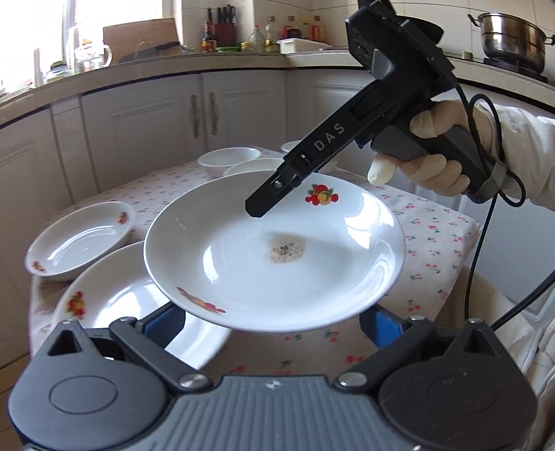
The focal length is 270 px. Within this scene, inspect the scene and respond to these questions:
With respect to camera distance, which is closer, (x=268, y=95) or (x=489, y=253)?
(x=489, y=253)

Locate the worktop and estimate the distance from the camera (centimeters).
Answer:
[433, 247], 29.5 centimeters

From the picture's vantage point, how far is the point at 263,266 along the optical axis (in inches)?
7.21

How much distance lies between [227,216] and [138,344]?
0.154m

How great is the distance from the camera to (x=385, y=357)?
0.068 meters

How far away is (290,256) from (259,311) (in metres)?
0.052

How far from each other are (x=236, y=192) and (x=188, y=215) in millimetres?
48

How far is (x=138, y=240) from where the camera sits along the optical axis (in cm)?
33.9

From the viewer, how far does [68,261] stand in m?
0.295

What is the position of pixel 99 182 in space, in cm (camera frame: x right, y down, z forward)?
(-50.7, -12.7, 64.7)

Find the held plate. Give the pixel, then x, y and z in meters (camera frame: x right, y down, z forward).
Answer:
(276, 254), at (-0.001, 0.021, 0.192)

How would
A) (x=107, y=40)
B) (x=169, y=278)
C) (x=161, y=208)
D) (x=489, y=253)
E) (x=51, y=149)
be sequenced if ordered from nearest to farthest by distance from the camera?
(x=169, y=278) < (x=161, y=208) < (x=51, y=149) < (x=489, y=253) < (x=107, y=40)

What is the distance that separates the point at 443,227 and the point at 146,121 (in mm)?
777

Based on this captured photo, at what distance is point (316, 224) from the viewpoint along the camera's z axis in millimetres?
212

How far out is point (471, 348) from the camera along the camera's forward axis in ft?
0.231

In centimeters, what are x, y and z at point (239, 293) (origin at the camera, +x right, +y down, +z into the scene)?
(-2.3, 4.2, 16.3)

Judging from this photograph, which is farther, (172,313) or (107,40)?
(107,40)

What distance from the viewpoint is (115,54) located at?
31.86 inches

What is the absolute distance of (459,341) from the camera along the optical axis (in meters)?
0.067
